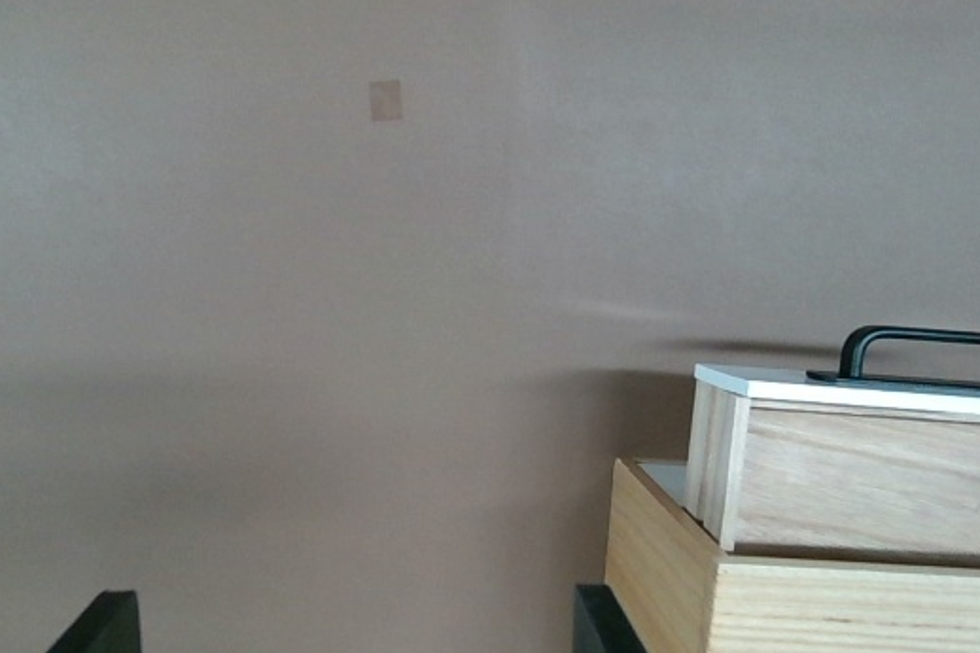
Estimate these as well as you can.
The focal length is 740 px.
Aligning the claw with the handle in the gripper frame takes 28 cm to the right and 3 cm up.
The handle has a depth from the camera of 43 cm.
